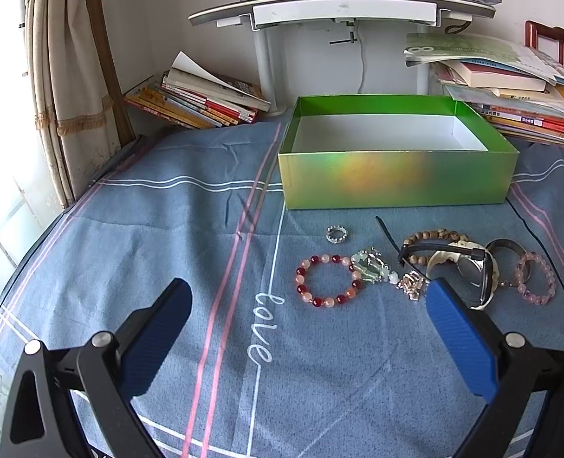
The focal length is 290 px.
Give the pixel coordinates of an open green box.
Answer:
[396,177]

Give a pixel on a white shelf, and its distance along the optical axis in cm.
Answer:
[340, 9], 27.5 cm

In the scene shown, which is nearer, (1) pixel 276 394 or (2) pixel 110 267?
(1) pixel 276 394

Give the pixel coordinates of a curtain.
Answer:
[61,43]

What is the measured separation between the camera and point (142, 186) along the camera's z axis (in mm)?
430

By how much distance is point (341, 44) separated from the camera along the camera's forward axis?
53.3 centimetres

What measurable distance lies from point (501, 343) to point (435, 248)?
193 mm

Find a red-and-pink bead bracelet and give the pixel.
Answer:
(329,279)

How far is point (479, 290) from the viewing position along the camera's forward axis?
0.675 ft

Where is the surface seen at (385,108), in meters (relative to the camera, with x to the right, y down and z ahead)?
(0.167, -0.194, 0.413)

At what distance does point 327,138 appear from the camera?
17.28 inches

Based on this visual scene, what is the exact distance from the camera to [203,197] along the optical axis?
0.37 meters

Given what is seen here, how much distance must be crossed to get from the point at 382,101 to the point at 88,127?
0.53 metres

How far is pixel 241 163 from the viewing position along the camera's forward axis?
43.0 cm

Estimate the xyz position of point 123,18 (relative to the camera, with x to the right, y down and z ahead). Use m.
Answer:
(-0.380, -0.458, 0.443)

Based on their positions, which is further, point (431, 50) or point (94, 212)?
point (94, 212)

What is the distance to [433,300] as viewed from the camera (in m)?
0.10

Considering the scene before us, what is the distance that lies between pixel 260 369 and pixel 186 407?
0.215 feet

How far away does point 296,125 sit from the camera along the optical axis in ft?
1.29

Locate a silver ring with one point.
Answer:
(336, 234)

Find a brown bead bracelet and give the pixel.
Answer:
(436, 235)

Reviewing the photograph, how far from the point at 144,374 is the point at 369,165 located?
0.861 ft
